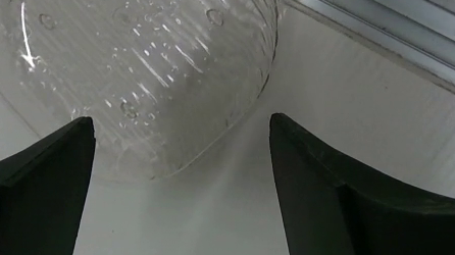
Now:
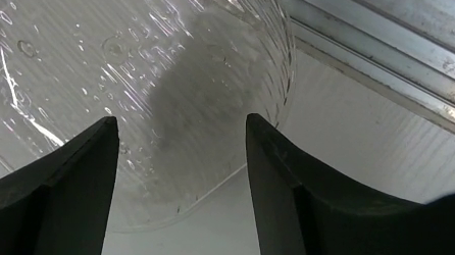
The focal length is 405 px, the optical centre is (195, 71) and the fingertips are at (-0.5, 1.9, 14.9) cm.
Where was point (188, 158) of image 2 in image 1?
[190, 118]
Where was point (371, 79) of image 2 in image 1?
[382, 47]
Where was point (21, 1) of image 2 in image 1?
out of view
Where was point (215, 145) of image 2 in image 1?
[213, 103]
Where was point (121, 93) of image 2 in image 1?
[130, 60]
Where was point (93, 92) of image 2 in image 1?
[105, 60]
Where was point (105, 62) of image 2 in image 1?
[115, 31]
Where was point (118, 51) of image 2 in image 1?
[127, 20]
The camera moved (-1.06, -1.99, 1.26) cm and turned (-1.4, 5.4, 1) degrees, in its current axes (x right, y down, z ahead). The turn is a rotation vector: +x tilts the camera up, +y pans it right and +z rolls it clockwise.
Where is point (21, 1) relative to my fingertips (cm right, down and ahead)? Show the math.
In image 1: out of view, so can't triangulate
Depth: about 18.7 cm
Right of the camera = (x - centre x) * depth / focal length = (21 - 195) * 18.7 / 405 = -8.0 cm
Down from the camera = (y - centre y) * depth / focal length = (1 - 71) * 18.7 / 405 = -3.2 cm
From the fingertips = (right, down, depth) - fingertips = (-8.0, -3.2, 18.7) - (-0.5, 1.9, 14.9) = (-7.5, -5.1, 3.8) cm
Would the fingertips close on that exact spot? no
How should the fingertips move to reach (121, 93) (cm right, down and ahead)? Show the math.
In image 1: (130, 60)
Lens distortion: small
Corrected for the turn = (130, 60) rotated by (1.4, -5.4, -1) degrees = (90, 51)
Shift in y = 51 - 93 = -42 px
Pixels from centre = 51 - 71 = -20 px
Depth = (focal length * move down - pixels from centre * move ahead) / shift = (405 * (-1.99) - (-20) * 1.26) / (-42) = (-805.95 - (-25.2)) / (-42) = -780.75 / (-42) = 18.6 cm
Right of the camera = (x - centre x) * depth / focal length = (121 - 195) * 18.6 / 405 = -3.4 cm
Down from the camera = (y - centre y) * depth / focal length = (93 - 71) * 18.6 / 405 = 1.0 cm
From the fingertips = (right, down, depth) - fingertips = (-3.4, 1.0, 18.6) - (-0.5, 1.9, 14.9) = (-2.9, -0.9, 3.7) cm
Would the fingertips close on that exact spot? no
